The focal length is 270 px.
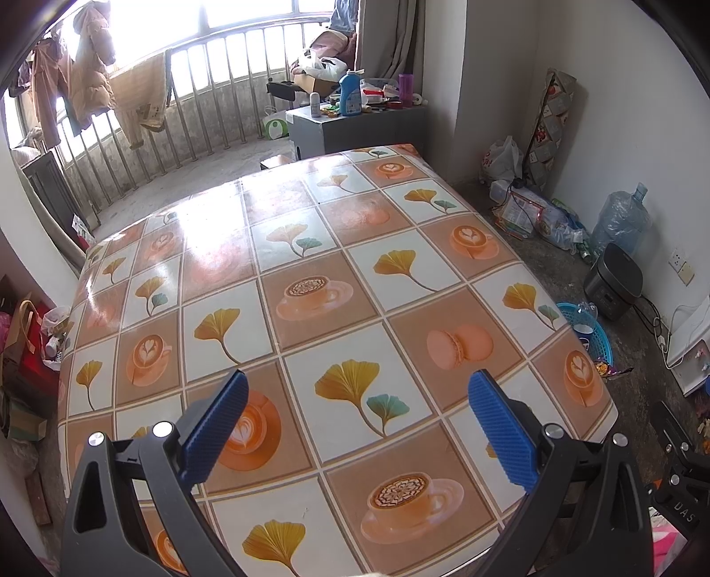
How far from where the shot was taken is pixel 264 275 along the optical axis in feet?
0.896

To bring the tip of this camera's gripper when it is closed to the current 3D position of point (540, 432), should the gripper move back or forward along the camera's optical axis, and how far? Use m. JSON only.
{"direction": "back", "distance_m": 0.068}

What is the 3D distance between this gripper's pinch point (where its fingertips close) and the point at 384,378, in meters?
0.080

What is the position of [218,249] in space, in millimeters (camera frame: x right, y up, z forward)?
(-170, 61, 305)

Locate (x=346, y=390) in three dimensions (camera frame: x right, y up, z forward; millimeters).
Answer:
(-6, -69, 198)

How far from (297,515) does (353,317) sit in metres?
0.169

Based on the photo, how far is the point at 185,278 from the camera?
27.7cm

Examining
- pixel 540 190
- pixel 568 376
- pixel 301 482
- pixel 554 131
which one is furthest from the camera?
pixel 540 190

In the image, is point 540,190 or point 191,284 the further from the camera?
point 540,190

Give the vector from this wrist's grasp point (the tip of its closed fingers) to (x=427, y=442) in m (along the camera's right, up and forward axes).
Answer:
(0.051, -0.067, 0.039)

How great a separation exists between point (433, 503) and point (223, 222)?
0.394 meters

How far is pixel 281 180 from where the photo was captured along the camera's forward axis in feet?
1.321

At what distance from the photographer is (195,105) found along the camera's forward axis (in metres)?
1.412

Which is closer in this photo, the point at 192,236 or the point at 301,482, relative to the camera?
the point at 301,482

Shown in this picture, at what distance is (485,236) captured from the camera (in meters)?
0.302

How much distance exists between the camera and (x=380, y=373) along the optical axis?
20.6cm

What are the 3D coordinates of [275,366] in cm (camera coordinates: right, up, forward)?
(-6.5, -5.5, 21.1)

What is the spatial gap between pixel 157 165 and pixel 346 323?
2.355 metres

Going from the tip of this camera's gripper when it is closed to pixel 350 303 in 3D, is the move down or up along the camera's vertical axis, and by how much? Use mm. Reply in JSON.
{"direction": "up", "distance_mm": 30}

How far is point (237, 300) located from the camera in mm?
254

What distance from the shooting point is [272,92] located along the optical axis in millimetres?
1331

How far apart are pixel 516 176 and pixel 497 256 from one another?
124.8 centimetres

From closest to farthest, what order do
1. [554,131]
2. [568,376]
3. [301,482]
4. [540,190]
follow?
[301,482] → [568,376] → [554,131] → [540,190]

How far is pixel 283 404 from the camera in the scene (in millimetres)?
191

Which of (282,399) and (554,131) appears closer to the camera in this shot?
(282,399)

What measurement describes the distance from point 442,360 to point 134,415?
0.285 meters

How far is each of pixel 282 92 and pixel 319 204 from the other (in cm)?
154.7
